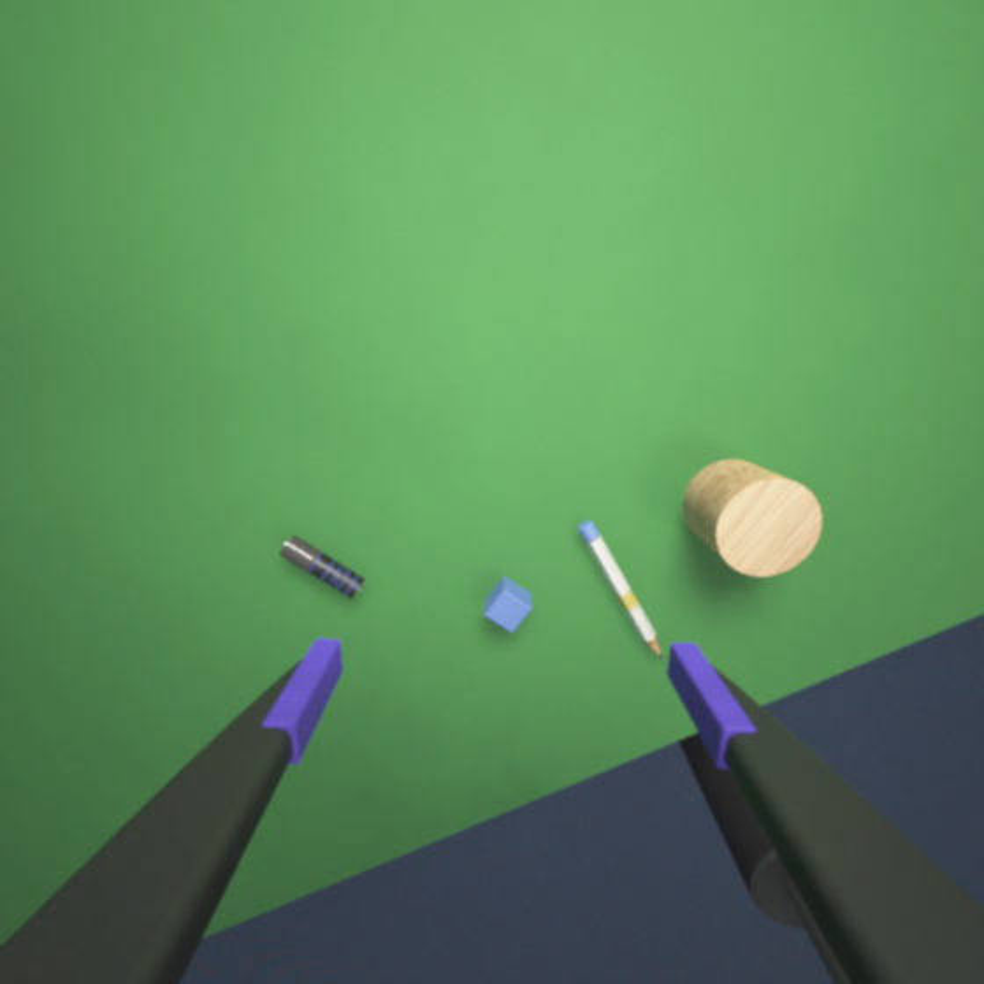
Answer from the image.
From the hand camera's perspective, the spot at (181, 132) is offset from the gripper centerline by 20 cm up.
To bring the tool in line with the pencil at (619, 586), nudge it right.
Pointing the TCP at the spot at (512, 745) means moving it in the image down.
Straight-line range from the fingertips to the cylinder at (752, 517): 15 cm.
